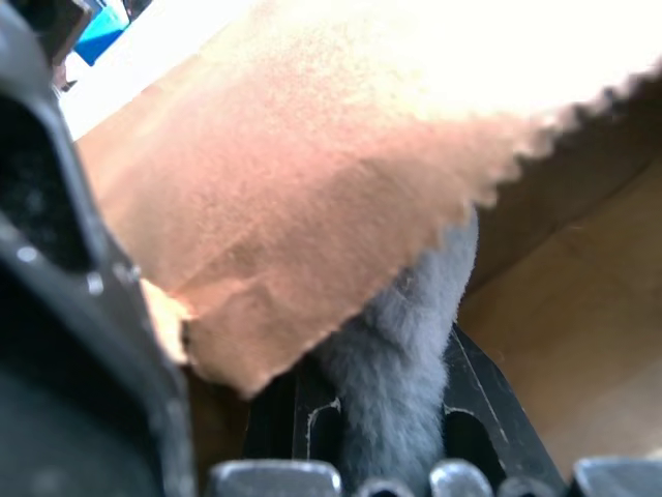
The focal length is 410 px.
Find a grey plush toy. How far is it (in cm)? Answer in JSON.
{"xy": [402, 341], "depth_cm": 6.1}
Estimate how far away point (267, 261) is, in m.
0.06
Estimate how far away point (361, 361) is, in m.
0.06
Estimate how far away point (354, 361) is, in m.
0.06
